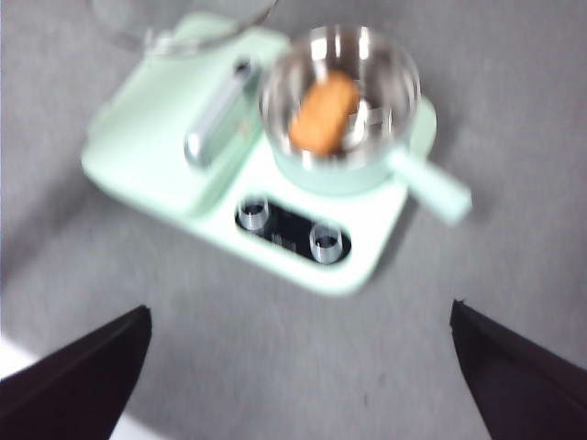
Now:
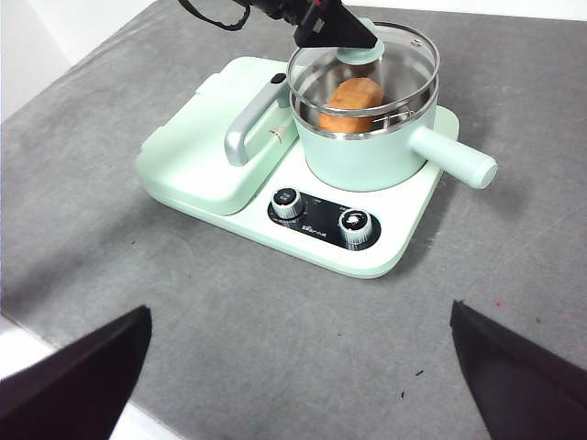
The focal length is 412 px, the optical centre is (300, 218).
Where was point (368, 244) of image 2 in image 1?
[338, 262]
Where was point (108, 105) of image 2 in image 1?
[43, 51]
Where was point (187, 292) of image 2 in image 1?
[153, 294]
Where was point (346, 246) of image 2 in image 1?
[316, 262]
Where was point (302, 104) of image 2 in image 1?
[269, 112]
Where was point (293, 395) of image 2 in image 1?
[264, 403]
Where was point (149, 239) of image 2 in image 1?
[108, 230]
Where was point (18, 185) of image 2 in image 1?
out of view
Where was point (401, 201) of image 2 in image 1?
[372, 213]
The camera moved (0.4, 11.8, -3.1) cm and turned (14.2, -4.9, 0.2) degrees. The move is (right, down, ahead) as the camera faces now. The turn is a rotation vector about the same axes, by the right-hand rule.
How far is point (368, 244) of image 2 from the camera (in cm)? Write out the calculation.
Same point in image 1: (338, 262)
Lens distortion: small
Corrected for the turn = (338, 262) rotated by (-14.2, 4.9, -0.2) degrees = (378, 371)
Disparity in y = 371 - 244 = 127 px
Pixels from centre = 371 - 218 = 153 px
Depth = (focal length * move down - pixels from centre * move ahead) / disparity = (412 * 11.8 - 153 * (-3.1)) / 127 = (4861.6 - (-474.3)) / 127 = 5335.9 / 127 = 42.0 cm
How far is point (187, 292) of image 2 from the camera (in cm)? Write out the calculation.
Same point in image 1: (153, 294)
Lens distortion: small
Corrected for the turn = (153, 294) rotated by (-14.2, 4.9, -0.2) degrees = (182, 404)
Disparity in y = 404 - 292 = 112 px
Pixels from centre = 404 - 218 = 186 px
Depth = (focal length * move down - pixels from centre * move ahead) / disparity = (412 * 11.8 - 186 * (-3.1)) / 112 = (4861.6 - (-576.6)) / 112 = 5438.2 / 112 = 48.6 cm
